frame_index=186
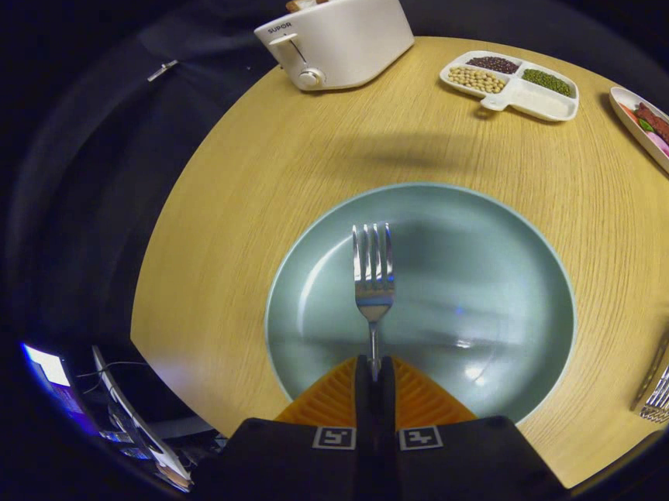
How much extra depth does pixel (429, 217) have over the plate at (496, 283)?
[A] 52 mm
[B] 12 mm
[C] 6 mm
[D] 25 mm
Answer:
[D] 25 mm
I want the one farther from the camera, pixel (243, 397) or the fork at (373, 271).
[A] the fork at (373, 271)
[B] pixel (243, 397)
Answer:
[B] pixel (243, 397)
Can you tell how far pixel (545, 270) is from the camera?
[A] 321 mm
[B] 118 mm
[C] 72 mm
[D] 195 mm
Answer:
[B] 118 mm
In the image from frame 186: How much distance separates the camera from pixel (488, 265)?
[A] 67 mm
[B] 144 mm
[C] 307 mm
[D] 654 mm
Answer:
[B] 144 mm
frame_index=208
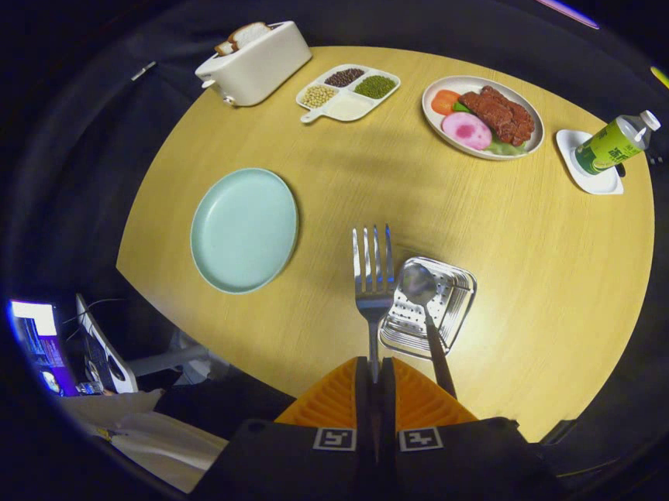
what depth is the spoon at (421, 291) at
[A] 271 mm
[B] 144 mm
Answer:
[A] 271 mm
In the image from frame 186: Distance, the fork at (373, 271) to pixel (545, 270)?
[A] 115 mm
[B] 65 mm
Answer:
[A] 115 mm
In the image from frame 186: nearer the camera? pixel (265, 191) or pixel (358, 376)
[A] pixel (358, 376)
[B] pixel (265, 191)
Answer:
[A] pixel (358, 376)
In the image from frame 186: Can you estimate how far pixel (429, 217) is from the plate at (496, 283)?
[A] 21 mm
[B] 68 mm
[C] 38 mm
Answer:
[B] 68 mm
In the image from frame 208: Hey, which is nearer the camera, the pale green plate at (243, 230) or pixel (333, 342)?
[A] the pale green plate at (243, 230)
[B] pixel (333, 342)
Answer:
[B] pixel (333, 342)
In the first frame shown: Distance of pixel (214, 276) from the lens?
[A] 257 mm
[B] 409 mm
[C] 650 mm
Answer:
[A] 257 mm
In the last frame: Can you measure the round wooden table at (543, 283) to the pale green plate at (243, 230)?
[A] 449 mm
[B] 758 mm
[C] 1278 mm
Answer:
[A] 449 mm
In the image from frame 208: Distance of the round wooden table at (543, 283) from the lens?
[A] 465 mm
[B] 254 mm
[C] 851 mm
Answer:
[B] 254 mm
